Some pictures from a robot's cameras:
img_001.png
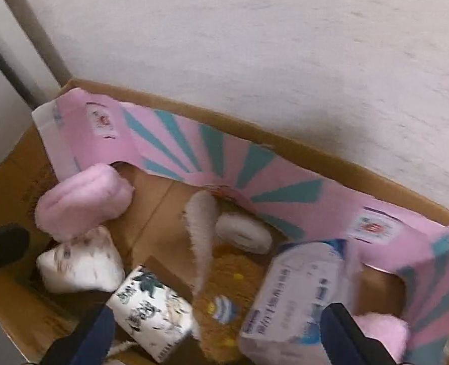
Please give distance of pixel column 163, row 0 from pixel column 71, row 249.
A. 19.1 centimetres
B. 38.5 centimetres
A
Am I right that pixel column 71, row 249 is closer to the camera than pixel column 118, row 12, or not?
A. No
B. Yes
A
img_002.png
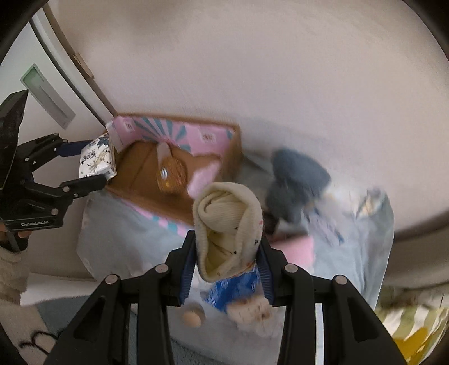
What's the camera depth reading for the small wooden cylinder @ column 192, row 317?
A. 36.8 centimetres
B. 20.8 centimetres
B
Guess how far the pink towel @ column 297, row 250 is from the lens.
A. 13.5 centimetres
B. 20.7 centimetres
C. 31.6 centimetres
B
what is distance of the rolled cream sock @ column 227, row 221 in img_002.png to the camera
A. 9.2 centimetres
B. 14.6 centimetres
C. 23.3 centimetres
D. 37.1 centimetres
A
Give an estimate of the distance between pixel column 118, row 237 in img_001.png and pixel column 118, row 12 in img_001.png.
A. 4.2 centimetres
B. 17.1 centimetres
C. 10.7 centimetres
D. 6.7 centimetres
B
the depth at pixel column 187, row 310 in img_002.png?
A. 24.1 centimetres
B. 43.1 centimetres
A
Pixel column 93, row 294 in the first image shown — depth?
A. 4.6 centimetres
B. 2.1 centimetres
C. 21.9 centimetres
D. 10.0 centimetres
C
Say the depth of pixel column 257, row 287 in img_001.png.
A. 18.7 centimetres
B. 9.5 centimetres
A
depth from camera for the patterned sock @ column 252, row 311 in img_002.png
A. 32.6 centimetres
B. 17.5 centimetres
B
